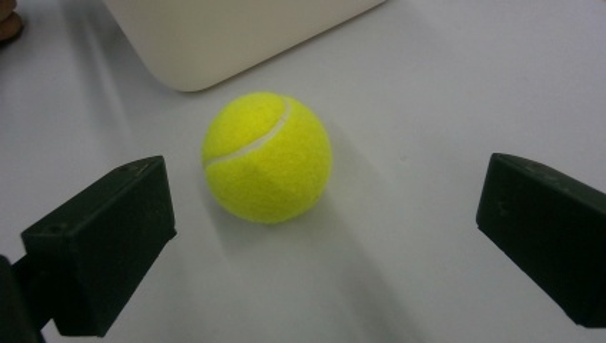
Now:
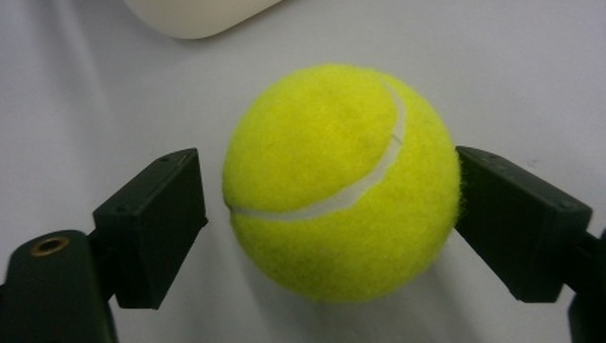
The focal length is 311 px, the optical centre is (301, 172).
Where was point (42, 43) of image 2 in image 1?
[90, 97]
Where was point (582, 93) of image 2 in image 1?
[435, 118]
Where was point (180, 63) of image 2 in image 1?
[183, 107]
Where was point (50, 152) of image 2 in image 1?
[91, 162]
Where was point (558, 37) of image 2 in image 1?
[422, 87]
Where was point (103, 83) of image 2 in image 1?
[130, 120]
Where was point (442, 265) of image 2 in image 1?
[344, 218]
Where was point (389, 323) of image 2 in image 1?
[309, 254]
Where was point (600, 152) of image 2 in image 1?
[444, 151]
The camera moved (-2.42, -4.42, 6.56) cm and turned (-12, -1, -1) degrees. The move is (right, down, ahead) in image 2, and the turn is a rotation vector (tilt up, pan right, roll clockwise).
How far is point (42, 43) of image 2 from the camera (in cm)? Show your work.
Match in image 1: (90, 97)
Lens distortion: small
With the camera's turn undone = (90, 97) rotated by (12, 1, 1) degrees = (84, 21)
Parallax in x = 84 - 42 = 42 px
Pixels from centre = 84 - 301 = -217 px
Depth = (focal length × move right - pixels from centre × move ahead) / parallax = (311 × (-2.42) - (-217) × 6.56) / 42 = (-752.62 - (-1423.52)) / 42 = 670.9 / 42 = 16.0 cm
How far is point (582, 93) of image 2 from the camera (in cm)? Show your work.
Match in image 1: (435, 118)
Lens distortion: small
With the camera's turn undone = (435, 118) rotated by (12, 1, 1) degrees = (452, 49)
Parallax in x = 452 - 582 = -130 px
Pixels from centre = 452 - 301 = 151 px
Depth = (focal length × move right - pixels from centre × move ahead) / parallax = (311 × (-2.42) - 151 × 6.56) / (-130) = (-752.62 - 990.56) / (-130) = -1743.18 / (-130) = 13.4 cm
